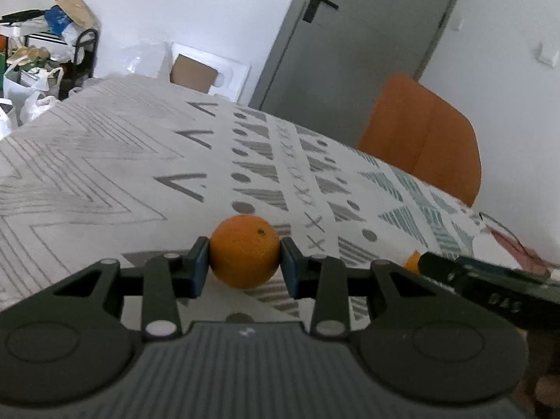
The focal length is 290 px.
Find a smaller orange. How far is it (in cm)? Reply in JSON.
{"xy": [244, 242], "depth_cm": 13.3}
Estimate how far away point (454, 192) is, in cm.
70.1
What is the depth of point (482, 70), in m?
0.962
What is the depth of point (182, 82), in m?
1.528
